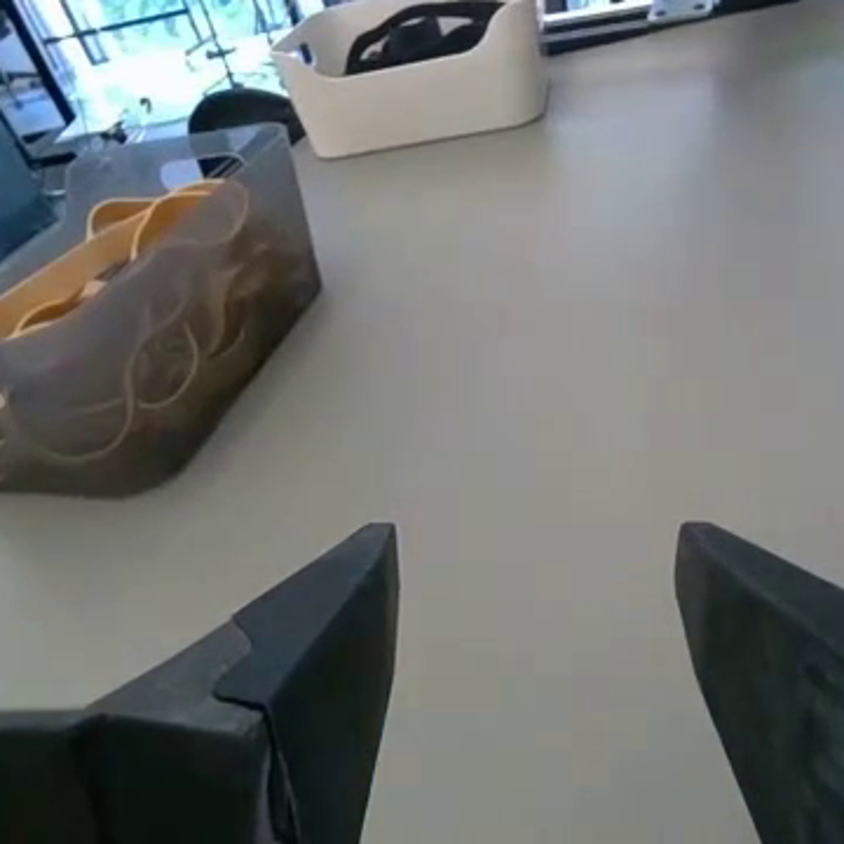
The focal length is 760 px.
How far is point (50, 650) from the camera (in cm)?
25.4
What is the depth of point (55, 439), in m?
0.29
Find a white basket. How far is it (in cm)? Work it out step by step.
Pixel: (472, 92)
Endpoints: (288, 90), (540, 44)
Apparent span = sqrt((540 - 288)^2 + (90 - 44)^2) = 256 px
Physical span: about 18.0 cm
Distance from the camera = focal length * physical span / apparent span = 760 * 18.0 / 256 = 53.4 cm
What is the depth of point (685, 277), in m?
0.34
